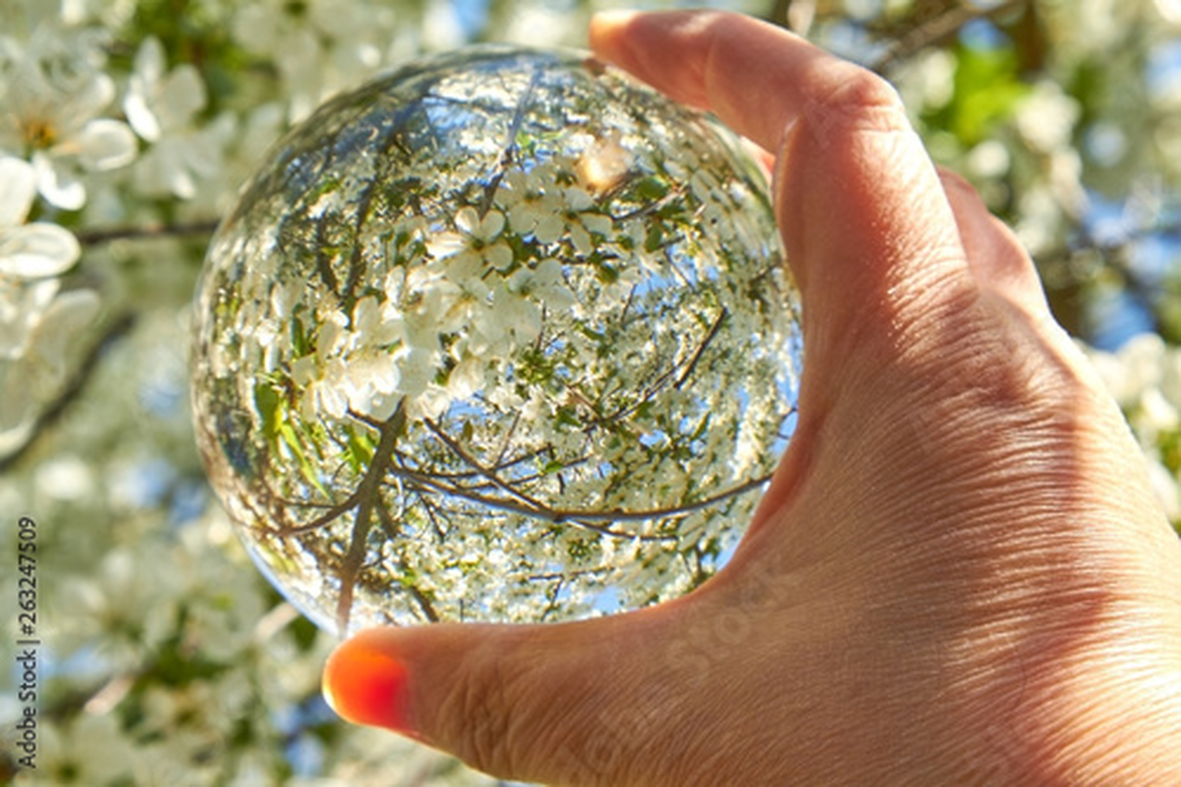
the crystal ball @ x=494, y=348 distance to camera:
9.4 inches
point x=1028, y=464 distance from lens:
9.7 inches
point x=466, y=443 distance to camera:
9.5 inches
